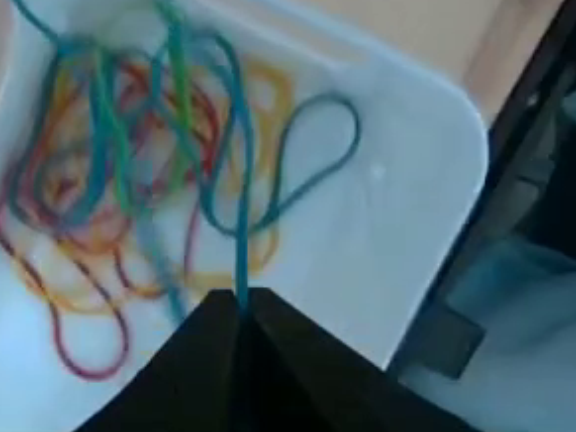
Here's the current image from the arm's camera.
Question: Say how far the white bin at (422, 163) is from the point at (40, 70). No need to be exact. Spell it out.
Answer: Sixteen centimetres.

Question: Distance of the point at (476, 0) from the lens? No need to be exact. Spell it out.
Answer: Twenty-six centimetres.

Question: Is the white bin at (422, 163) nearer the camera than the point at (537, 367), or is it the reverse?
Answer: The white bin at (422, 163).

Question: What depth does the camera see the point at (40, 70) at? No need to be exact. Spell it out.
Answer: Twenty-three centimetres.

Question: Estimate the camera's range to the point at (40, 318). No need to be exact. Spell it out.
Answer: Twenty-five centimetres.

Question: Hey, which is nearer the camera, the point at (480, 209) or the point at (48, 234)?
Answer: The point at (48, 234).

